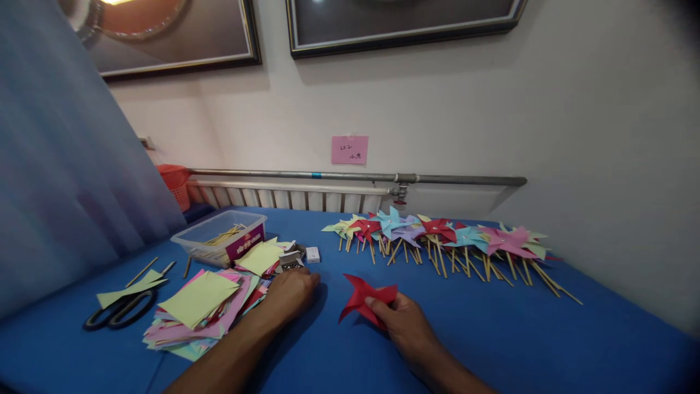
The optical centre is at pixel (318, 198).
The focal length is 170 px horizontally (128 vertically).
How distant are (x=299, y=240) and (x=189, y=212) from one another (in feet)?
2.425

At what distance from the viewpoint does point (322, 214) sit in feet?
2.708

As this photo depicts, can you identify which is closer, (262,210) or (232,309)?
(232,309)

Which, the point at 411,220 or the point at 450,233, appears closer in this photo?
the point at 450,233

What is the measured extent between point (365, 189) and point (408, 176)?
17.4 cm

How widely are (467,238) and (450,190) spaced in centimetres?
35.3

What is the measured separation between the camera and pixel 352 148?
2.356 ft

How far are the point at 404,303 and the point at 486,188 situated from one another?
0.736 metres

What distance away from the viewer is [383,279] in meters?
0.415

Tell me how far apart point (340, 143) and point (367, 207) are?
39.1 cm

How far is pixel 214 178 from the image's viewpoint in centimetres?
87.4

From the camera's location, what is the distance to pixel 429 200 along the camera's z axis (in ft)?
2.540

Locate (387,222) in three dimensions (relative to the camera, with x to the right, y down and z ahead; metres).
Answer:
(0.209, 0.097, 0.526)

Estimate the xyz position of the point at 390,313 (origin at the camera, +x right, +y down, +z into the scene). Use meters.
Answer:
(0.108, 0.228, 0.258)

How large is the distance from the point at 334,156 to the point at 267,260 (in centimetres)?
58.1

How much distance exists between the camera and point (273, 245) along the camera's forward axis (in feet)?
1.695

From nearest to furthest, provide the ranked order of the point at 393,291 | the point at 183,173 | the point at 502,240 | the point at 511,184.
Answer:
the point at 393,291, the point at 502,240, the point at 511,184, the point at 183,173

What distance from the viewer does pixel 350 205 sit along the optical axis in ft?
2.650

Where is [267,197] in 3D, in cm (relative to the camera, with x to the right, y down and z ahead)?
(-26.0, -0.8, 88.5)

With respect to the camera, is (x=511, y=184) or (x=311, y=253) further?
(x=511, y=184)

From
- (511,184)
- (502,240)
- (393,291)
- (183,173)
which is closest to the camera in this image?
(393,291)

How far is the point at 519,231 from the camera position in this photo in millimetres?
444

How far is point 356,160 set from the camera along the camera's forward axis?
0.734 m
